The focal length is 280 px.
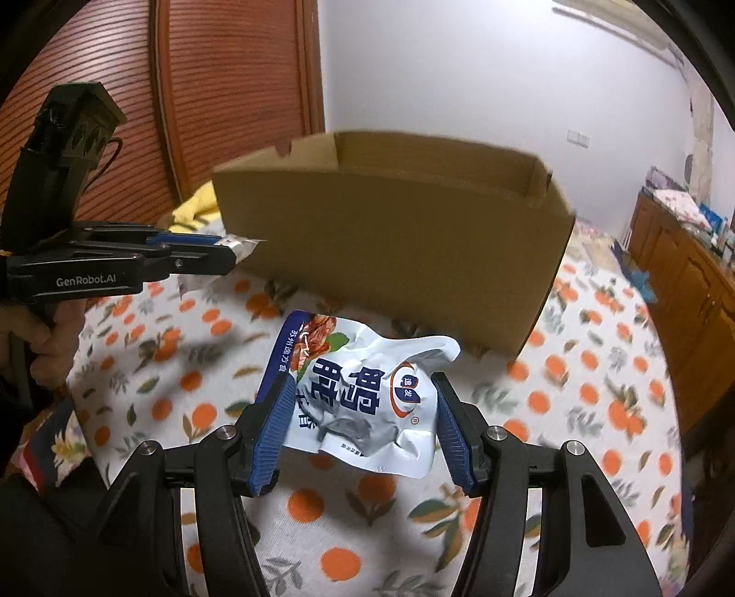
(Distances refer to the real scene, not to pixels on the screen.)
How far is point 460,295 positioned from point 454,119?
200.8cm

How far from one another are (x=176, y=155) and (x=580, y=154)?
2.266 meters

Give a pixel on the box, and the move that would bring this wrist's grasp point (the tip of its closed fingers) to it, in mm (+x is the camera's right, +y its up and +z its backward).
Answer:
(390, 239), offset (20, 81, -59)

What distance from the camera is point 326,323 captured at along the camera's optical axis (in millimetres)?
134

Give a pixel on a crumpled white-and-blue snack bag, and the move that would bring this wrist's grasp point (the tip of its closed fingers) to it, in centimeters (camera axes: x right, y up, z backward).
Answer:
(363,404), offset (0.0, 0.1, 3.2)

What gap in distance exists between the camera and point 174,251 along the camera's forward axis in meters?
0.136

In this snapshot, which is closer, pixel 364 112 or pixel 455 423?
pixel 455 423

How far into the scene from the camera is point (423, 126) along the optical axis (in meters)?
1.732

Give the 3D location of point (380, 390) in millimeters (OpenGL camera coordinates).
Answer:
(7, -30, -97)

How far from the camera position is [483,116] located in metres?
1.492

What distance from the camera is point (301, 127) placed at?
111.2cm

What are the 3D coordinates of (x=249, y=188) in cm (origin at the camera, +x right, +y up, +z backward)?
(-9.6, 10.1, -21.8)

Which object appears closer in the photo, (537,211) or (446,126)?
(537,211)

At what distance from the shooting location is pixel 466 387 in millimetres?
184

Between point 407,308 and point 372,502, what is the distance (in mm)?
146

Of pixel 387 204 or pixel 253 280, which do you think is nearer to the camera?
pixel 387 204

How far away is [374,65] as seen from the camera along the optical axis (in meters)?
1.534

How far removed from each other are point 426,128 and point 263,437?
2.182 meters

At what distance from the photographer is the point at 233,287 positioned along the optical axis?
287 mm
